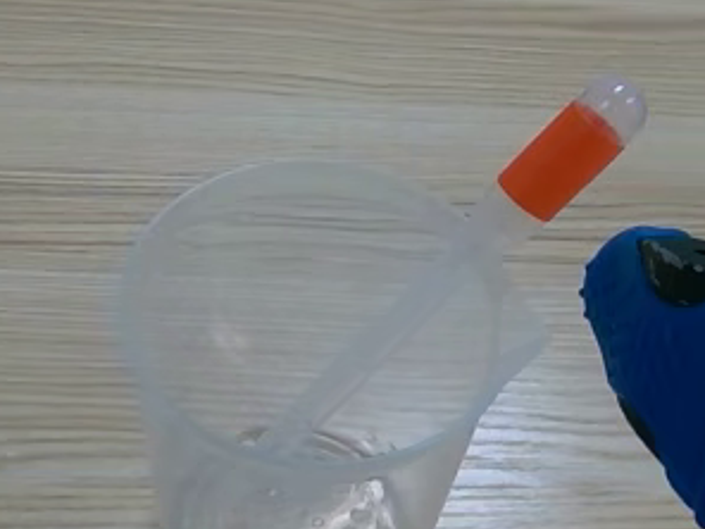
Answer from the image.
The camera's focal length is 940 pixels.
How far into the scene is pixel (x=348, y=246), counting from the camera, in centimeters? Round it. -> 20 cm
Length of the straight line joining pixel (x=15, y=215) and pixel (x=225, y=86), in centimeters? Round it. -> 10 cm
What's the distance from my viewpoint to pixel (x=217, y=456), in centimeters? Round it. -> 16 cm
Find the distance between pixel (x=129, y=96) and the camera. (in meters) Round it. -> 0.36 m
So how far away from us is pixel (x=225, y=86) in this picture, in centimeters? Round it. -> 37 cm
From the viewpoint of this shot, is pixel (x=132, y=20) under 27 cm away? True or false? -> false
